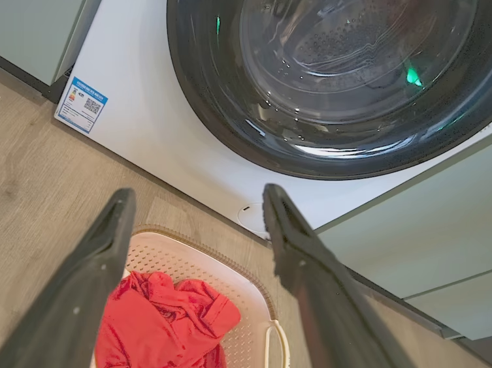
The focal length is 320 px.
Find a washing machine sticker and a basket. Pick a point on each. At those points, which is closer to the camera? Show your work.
Washing machine sticker: at (82, 104), depth ≈ 60.1 cm
Basket: at (161, 253), depth ≈ 50.8 cm
Depths: 50.8 < 60.1
Answer: basket
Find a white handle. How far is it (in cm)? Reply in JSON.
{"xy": [274, 326], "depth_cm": 50.3}
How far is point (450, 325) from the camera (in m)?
1.034
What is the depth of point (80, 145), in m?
0.669
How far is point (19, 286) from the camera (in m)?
0.466
